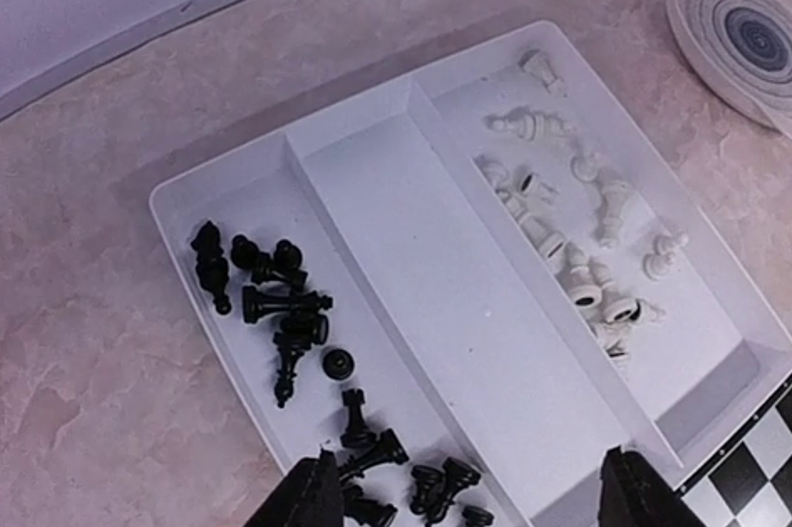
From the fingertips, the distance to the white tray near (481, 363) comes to 21.1 cm.
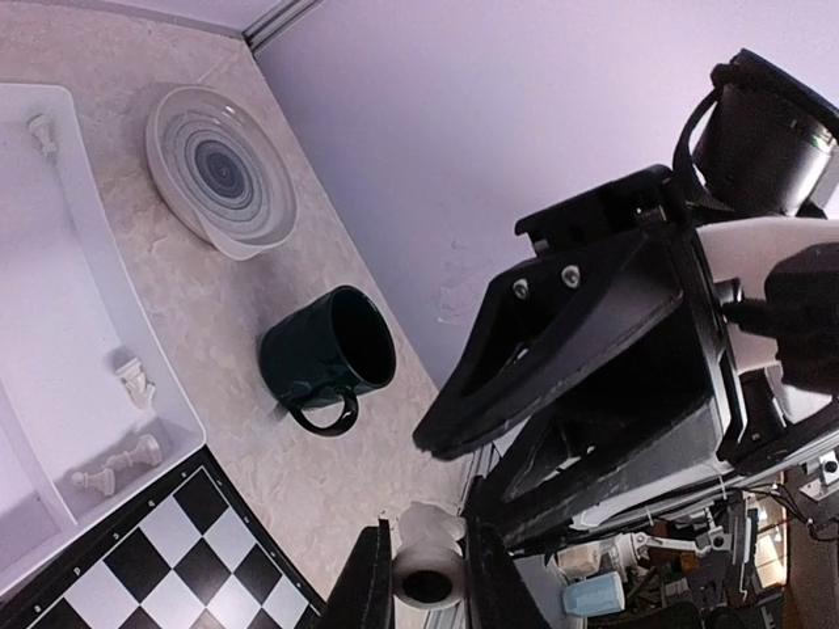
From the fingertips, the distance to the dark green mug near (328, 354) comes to 25.5 cm.
